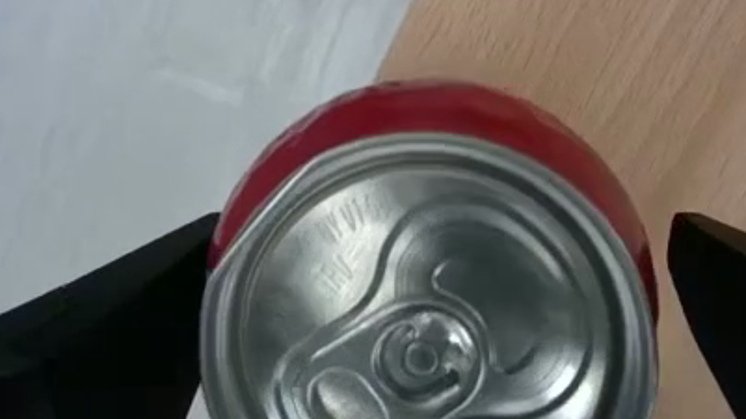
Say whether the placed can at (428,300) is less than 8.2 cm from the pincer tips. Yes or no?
Yes.
